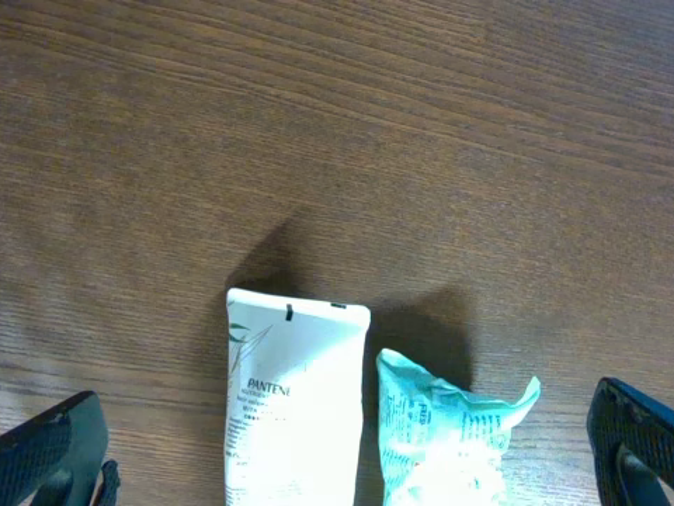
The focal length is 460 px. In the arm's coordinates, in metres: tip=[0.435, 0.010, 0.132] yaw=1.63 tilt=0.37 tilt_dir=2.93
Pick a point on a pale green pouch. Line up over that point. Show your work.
Pale green pouch: at (445, 426)
Going straight down, the gripper lands at: (309, 305)
Error right in the image: about 0.061 m
Error up in the image: about -0.054 m
Image right, in the arm's axes = (cos(yaw), sin(yaw)) = (cos(1.63), sin(1.63)) = (-0.059, 0.998)
Image up, in the arm's axes = (-sin(yaw), cos(yaw)) = (-0.998, -0.059)
Move = error right * image right + error up * image up = 0.061 * (-0.059, 0.998) + (-0.054) * (-0.998, -0.059) = (0.050, 0.064) m
Target = tip + move = (0.435, 0.010) + (0.050, 0.064) = (0.485, 0.074) m
Distance to move = sqrt(0.050^2 + 0.064^2) = 0.081 m
Lined up before the move (within 0.02 m)? 0.081 >= 0.02, so no
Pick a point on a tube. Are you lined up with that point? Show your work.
Tube: at (296, 336)
Going straight down, the gripper lands at: (309, 305)
Error right in the image: about -0.005 m
Error up in the image: about -0.014 m
Image right, in the arm's axes = (cos(yaw), sin(yaw)) = (cos(1.63), sin(1.63)) = (-0.059, 0.998)
Image up, in the arm's axes = (-sin(yaw), cos(yaw)) = (-0.998, -0.059)
Move = error right * image right + error up * image up = -0.005 * (-0.059, 0.998) + (-0.014) * (-0.998, -0.059) = (0.014, -0.004) m
Target = tip + move = (0.435, 0.010) + (0.014, -0.004) = (0.449, 0.006) m
Distance to move = sqrt(0.014^2 + (-0.004)^2) = 0.015 m
Lined up (within 0.02 m)? 0.015 < 0.02, so yes
